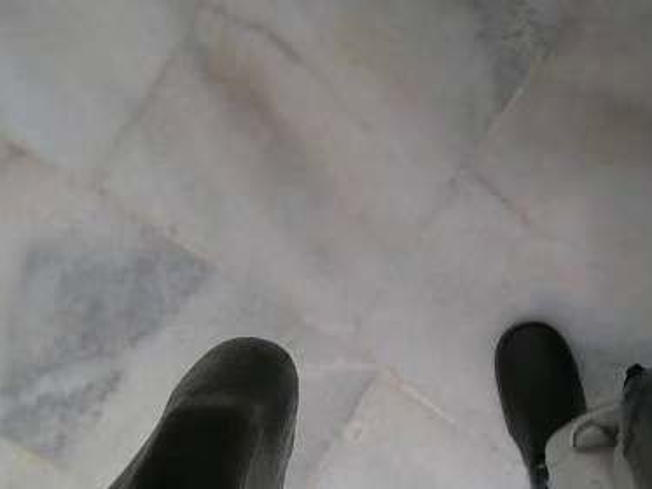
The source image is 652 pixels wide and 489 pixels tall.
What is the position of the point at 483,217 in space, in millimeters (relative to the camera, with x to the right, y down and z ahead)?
(140, -24, 624)

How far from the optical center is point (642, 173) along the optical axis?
23.53 inches

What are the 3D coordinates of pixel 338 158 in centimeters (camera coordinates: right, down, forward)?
(1.2, -7.7, 65.1)

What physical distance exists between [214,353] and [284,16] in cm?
61.1

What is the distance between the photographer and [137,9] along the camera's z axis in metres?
0.692

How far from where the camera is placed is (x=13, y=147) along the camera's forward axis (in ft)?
2.342

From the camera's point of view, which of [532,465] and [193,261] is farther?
[193,261]

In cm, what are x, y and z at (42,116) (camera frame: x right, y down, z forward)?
(-26.5, -11.9, 70.8)

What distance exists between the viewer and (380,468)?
2.089 feet

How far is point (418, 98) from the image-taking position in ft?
2.091

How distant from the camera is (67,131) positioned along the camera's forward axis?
704 millimetres

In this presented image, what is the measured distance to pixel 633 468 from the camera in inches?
3.76

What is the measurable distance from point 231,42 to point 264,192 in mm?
140

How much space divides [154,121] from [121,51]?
0.236ft

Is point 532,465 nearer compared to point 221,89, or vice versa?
point 532,465

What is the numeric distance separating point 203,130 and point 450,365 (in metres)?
0.312

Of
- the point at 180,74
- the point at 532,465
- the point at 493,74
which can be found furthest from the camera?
the point at 180,74

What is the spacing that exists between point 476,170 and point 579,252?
116mm

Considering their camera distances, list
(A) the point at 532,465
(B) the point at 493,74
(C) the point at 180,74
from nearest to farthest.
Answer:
(A) the point at 532,465 < (B) the point at 493,74 < (C) the point at 180,74

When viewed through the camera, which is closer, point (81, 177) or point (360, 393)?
point (360, 393)

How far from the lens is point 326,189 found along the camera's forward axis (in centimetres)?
65.2

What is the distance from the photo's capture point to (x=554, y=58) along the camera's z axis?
0.615 metres

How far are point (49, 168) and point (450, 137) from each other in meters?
0.378
